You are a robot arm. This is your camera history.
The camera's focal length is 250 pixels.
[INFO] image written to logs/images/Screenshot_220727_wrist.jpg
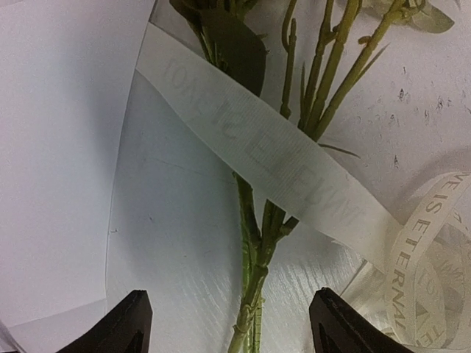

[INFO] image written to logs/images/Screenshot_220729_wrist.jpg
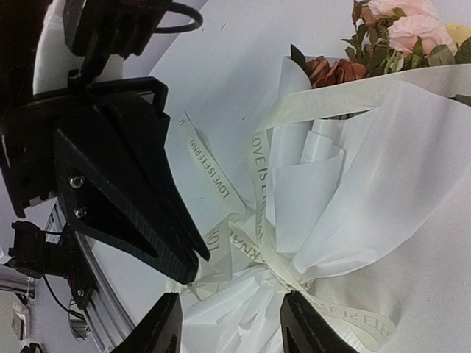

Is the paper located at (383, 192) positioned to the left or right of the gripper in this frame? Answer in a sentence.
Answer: To grasp the paper located at (383, 192), the jaws have to slide right.
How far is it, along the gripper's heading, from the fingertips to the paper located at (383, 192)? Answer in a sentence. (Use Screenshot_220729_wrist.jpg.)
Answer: For the fingertips to be even with the paper located at (383, 192), the arm must advance 4.8 cm.
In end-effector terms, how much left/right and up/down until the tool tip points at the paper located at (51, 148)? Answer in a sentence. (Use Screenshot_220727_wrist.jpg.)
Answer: For the TCP to aim directly at the paper located at (51, 148), the required in-plane correction is 11.4 cm left and 4.5 cm up.
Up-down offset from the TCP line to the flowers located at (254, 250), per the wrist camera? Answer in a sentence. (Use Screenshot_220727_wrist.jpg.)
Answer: In the tool frame, the up-or-down offset from the tool line to the flowers located at (254, 250) is 2.1 cm up.
